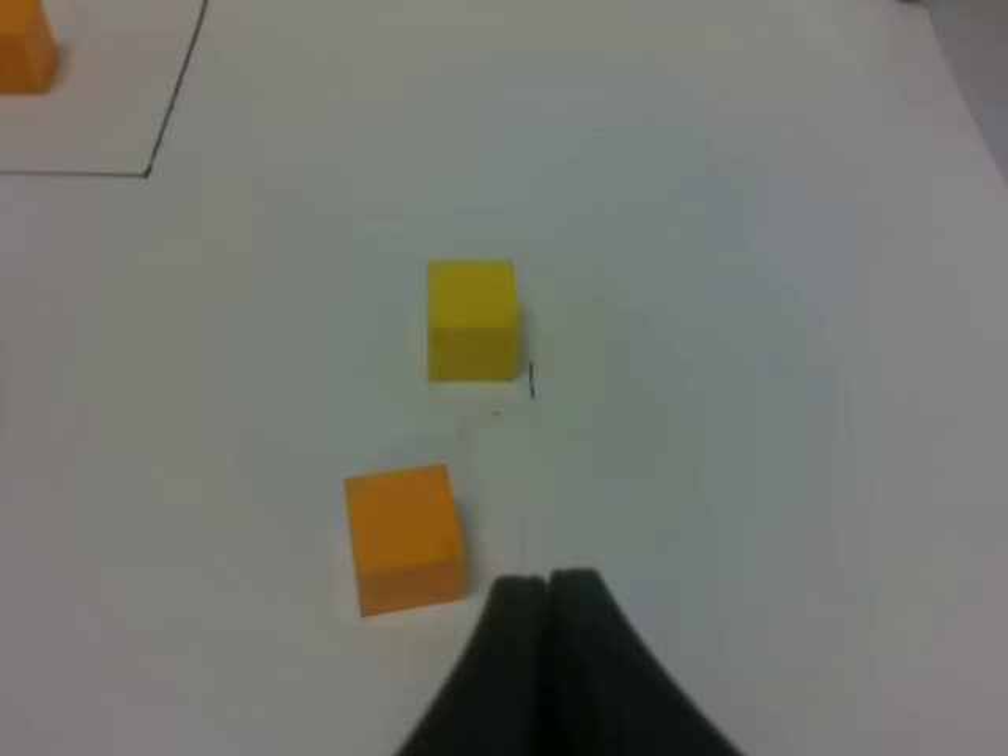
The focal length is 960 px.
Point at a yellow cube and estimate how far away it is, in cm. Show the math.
Location: (474, 329)
Opposite edges: (474, 260), (474, 380)
Span in the image = 380 - 260 = 120 px
Actual span ≈ 5.5 cm
Depth = focal length * actual span / span in the image = 960 * 5.5 / 120 = 44.0 cm
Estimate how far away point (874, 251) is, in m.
0.528
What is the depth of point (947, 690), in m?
0.374
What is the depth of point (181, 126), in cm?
54.2
